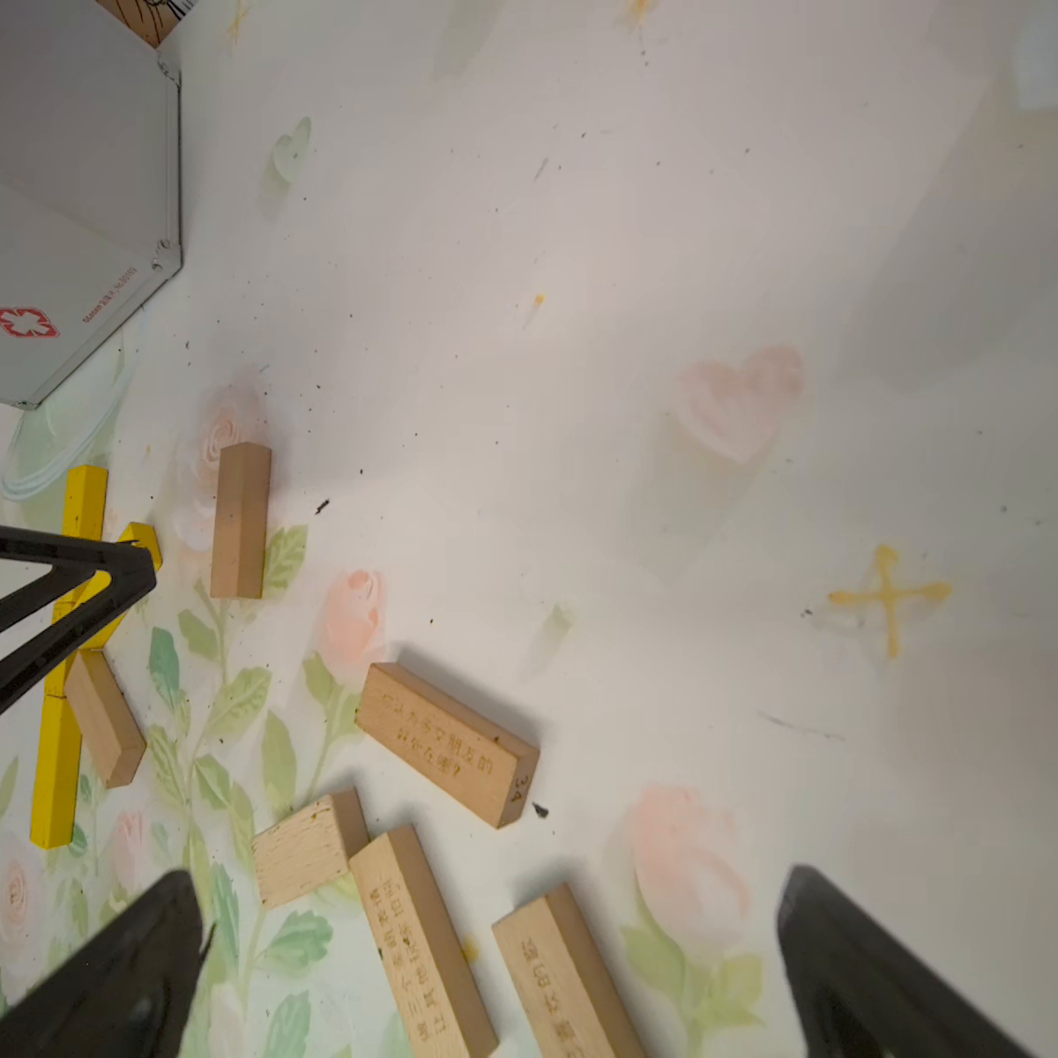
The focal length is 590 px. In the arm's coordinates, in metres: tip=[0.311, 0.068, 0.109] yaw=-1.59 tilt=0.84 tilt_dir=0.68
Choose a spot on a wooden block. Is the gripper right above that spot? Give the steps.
Wooden block: pixel (428, 975)
Going straight down, the gripper lands at: (692, 777)
Error right in the picture ~ -0.089 m
Error up in the picture ~ -0.071 m
Picture right, in the arm's axes = (cos(yaw), sin(yaw)) = (cos(-1.59), sin(-1.59)) = (-0.019, -1.000)
Picture up, in the arm's axes = (-sin(yaw), cos(yaw)) = (1.000, -0.019)
Move = error right * picture right + error up * picture up = -0.089 * (-0.019, -1.000) + (-0.071) * (1.000, -0.019) = (-0.069, 0.090) m
Target = tip + move = (0.311, 0.068) + (-0.069, 0.090) = (0.242, 0.158) m
Length of the move = sqrt((-0.069)**2 + 0.090**2) = 0.113 m
Lined up (within 0.02 m)? 0.113 >= 0.02, so no
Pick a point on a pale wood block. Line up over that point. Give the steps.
Pale wood block: pixel (576, 1011)
Going straight down, the gripper lands at: (692, 777)
Error right in the picture ~ -0.033 m
Error up in the picture ~ -0.065 m
Picture right, in the arm's axes = (cos(yaw), sin(yaw)) = (cos(-1.59), sin(-1.59)) = (-0.019, -1.000)
Picture up, in the arm's axes = (-sin(yaw), cos(yaw)) = (1.000, -0.019)
Move = error right * picture right + error up * picture up = -0.033 * (-0.019, -1.000) + (-0.065) * (1.000, -0.019) = (-0.064, 0.034) m
Target = tip + move = (0.311, 0.068) + (-0.064, 0.034) = (0.247, 0.102) m
Length of the move = sqrt((-0.064)**2 + 0.034**2) = 0.072 m
Lined up to begin with (within 0.02 m)? 0.072 >= 0.02, so no
